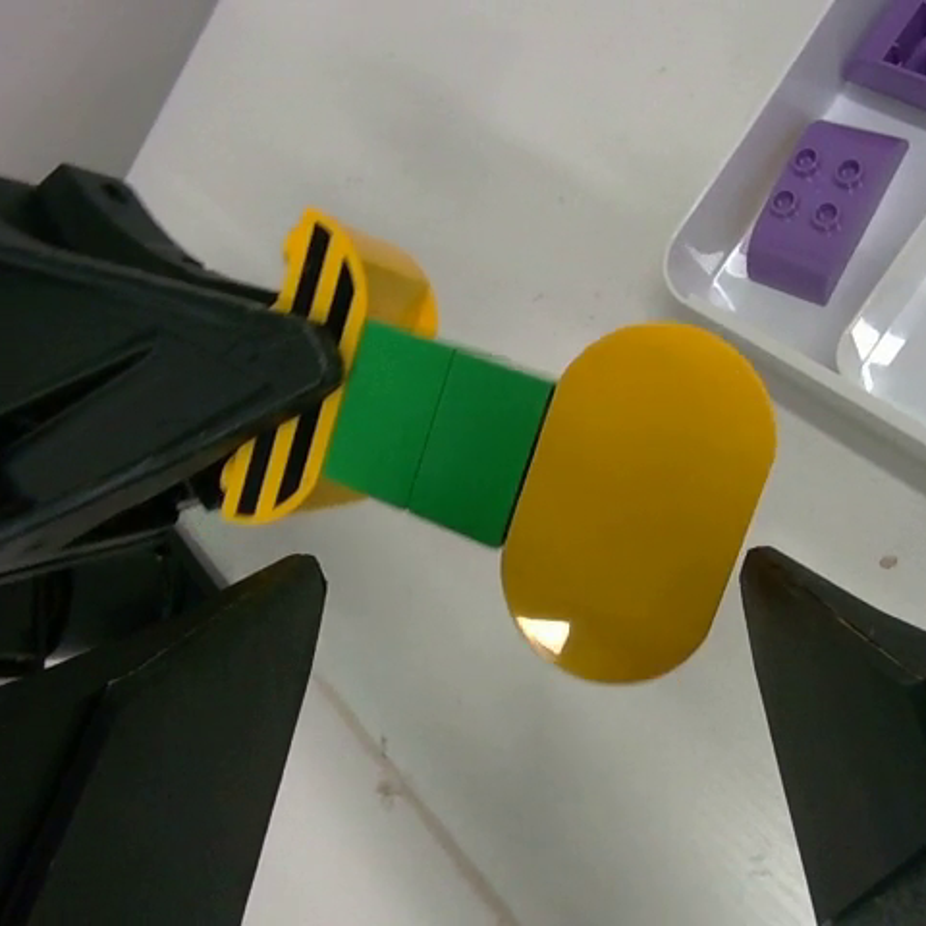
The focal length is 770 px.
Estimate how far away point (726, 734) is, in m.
0.27
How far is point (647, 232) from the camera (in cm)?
31.7
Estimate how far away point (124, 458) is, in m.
0.15
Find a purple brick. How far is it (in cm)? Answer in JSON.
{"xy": [826, 197], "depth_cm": 26.0}
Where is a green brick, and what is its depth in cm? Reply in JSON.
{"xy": [490, 409], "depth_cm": 13.8}
